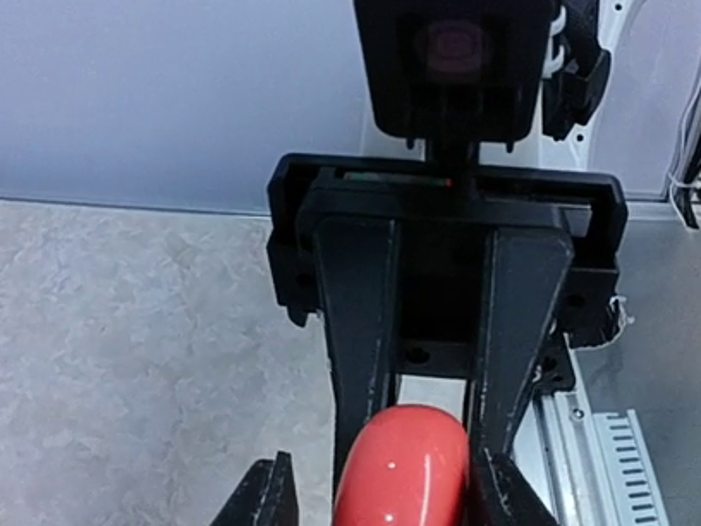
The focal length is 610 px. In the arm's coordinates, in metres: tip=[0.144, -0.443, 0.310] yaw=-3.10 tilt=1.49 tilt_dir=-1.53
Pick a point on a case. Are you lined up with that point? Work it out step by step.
Case: pixel (397, 499)
Where the gripper would land if it went straight down: (380, 482)
Offset right in the image ≈ 0.003 m
Offset up in the image ≈ -0.008 m
Image right, in the arm's axes = (cos(yaw), sin(yaw)) = (cos(-3.10), sin(-3.10)) = (-0.999, -0.042)
Image up, in the arm's axes = (-sin(yaw), cos(yaw)) = (0.042, -0.999)
Move = offset right × image right + offset up × image up = 0.003 × (-0.999, -0.042) + (-0.008) × (0.042, -0.999) = (-0.003, 0.008) m
New position = tip + move = (0.144, -0.443) + (-0.003, 0.008) = (0.141, -0.435) m
Length of the move = √((-0.003)² + 0.008²) = 0.009 m
Lined up (within 0.02 m)? 0.009 < 0.02, so yes
